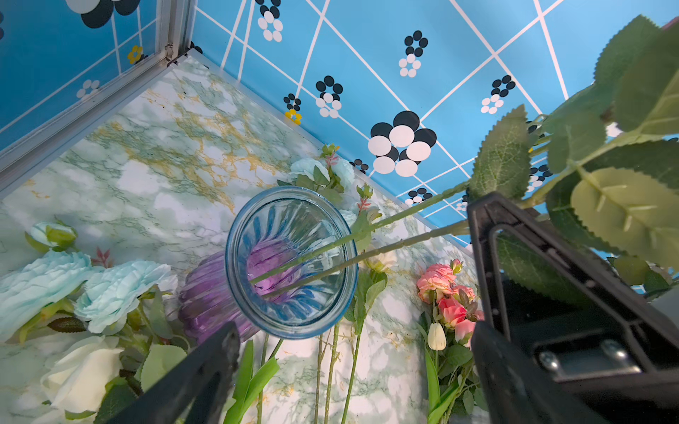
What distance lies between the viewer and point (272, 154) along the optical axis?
46.4cm

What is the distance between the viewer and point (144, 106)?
0.351 meters

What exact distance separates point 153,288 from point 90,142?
0.200m

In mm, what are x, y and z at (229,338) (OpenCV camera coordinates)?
(-46, 49, 89)

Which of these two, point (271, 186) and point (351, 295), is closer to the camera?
point (351, 295)

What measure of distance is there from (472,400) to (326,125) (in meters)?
0.593

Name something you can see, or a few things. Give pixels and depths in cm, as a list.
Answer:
- vase (232, 257): 14.4 cm

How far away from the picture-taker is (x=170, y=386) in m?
0.063

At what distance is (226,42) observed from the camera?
1.463 ft

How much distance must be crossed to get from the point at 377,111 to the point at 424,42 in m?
0.145

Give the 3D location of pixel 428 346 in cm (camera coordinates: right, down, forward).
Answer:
(15.3, 27.3, 47.1)

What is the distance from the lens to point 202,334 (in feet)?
0.845

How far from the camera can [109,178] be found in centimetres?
29.2

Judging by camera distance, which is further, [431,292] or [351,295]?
[431,292]

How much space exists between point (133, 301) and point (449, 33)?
0.522 metres

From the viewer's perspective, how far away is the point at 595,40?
35.4 cm

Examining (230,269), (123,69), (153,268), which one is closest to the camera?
(230,269)

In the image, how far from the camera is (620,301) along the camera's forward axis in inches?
3.38
